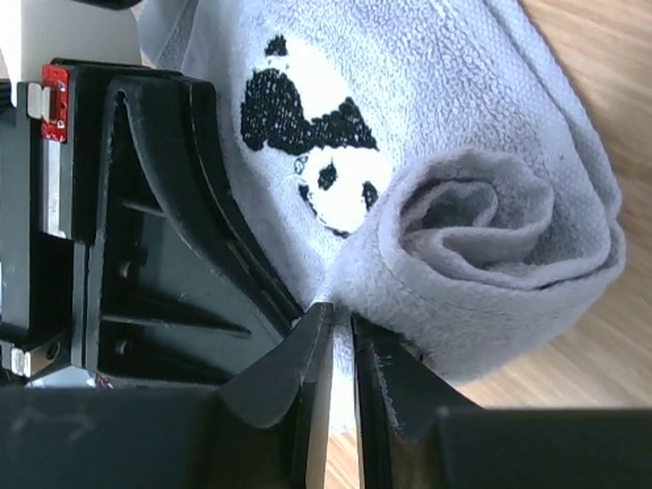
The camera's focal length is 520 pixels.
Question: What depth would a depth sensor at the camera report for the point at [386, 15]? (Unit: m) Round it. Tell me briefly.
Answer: Estimated at 0.13 meters.

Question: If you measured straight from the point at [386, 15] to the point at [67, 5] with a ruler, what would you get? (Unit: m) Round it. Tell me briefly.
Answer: ~0.10 meters

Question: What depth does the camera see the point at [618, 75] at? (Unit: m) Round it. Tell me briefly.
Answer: Somewhere near 0.11 meters.

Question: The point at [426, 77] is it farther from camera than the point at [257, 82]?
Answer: No.

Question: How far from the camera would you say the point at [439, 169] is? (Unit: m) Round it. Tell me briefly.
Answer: Estimated at 0.12 meters.

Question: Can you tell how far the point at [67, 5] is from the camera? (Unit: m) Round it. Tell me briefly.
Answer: Approximately 0.17 meters.

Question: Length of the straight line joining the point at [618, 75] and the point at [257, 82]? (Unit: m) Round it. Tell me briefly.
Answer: Around 0.10 meters.

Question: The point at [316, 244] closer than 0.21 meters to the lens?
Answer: Yes.

